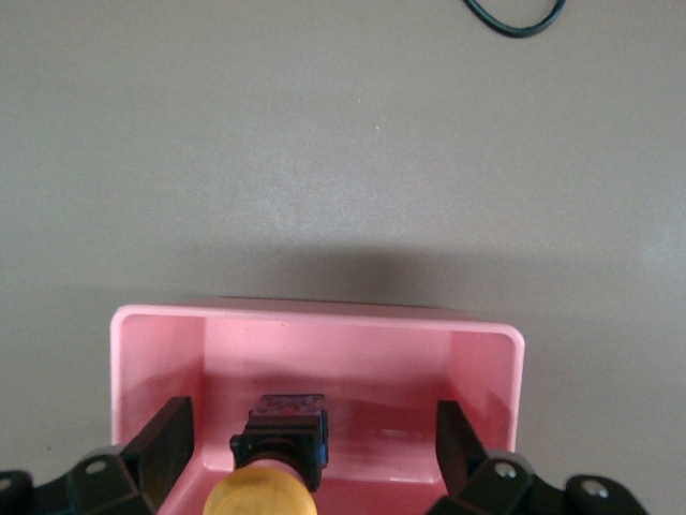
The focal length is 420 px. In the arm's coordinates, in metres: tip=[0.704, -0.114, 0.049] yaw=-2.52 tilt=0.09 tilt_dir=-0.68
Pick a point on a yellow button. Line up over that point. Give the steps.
Yellow button: at (268, 481)
Spot straight below the gripper: (326, 371)
Gap right in the image ≈ -0.014 m
Gap up in the image ≈ -0.013 m
Image right, in the arm's axes = (cos(yaw), sin(yaw)) = (cos(-2.52), sin(-2.52)) = (-0.813, -0.582)
Image up, in the arm's axes = (-sin(yaw), cos(yaw)) = (0.582, -0.813)
Move = gap right × image right + gap up × image up = -0.014 × (-0.813, -0.582) + (-0.013) × (0.582, -0.813) = (0.004, 0.019) m
New position = tip + move = (0.704, -0.114) + (0.004, 0.019) = (0.708, -0.095) m
Distance to move = √(0.004² + 0.019²) = 0.019 m
Lined up to begin with (within 0.02 m)? 0.019 < 0.02, so yes
